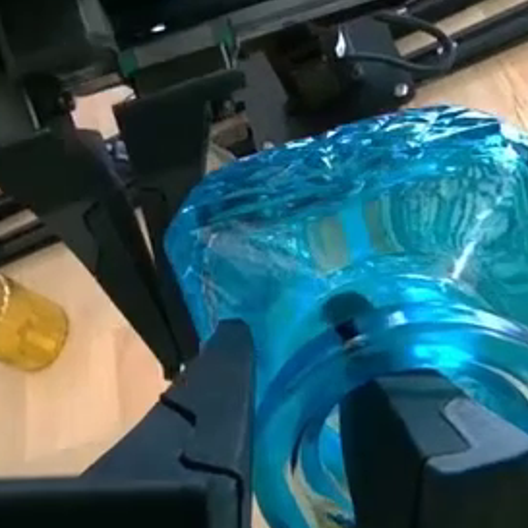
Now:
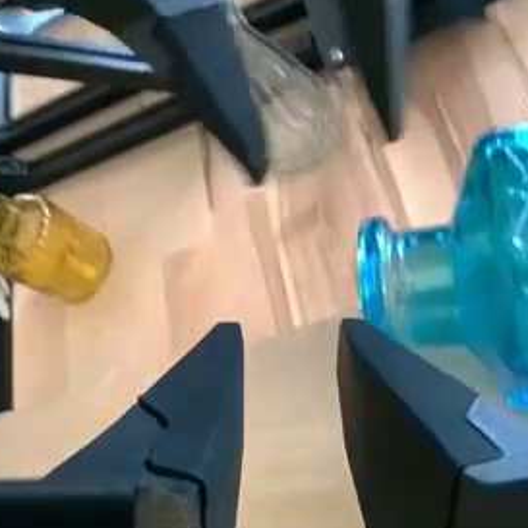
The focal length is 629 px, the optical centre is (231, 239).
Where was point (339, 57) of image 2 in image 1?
[271, 147]
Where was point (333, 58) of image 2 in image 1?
[266, 148]
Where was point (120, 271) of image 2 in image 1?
[77, 341]
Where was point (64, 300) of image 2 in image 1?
[24, 369]
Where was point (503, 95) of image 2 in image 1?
hidden
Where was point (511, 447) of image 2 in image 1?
on the gripper
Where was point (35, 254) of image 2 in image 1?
out of view
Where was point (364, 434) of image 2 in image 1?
on the gripper
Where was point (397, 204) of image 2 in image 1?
hidden
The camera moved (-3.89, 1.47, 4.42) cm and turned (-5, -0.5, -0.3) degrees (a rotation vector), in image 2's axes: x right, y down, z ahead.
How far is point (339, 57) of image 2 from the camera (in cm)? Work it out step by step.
Match in image 1: (271, 147)
Lens distortion: small
Corrected for the turn = (271, 147) rotated by (5, 0.5, 0.3) degrees = (278, 90)
Disparity in x = 278 − 339 = -61 px
Pixels from centre = 278 − 231 = 47 px
Depth = (focal length × move right − pixels from centre × move ahead) / disparity = (629 × (-3.89) − 47 × 4.42) / (-61) = (-2446.81 − 207.74) / (-61) = -2654.55 / (-61) = 43.5 cm
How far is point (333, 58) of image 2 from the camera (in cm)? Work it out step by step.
Match in image 1: (266, 148)
Lens distortion: small
Corrected for the turn = (266, 148) rotated by (5, 0.5, 0.3) degrees = (273, 91)
Disparity in x = 273 − 333 = -60 px
Pixels from centre = 273 − 231 = 42 px
Depth = (focal length × move right − pixels from centre × move ahead) / disparity = (629 × (-3.89) − 42 × 4.42) / (-60) = (-2446.81 − 185.64) / (-60) = -2632.45 / (-60) = 43.9 cm
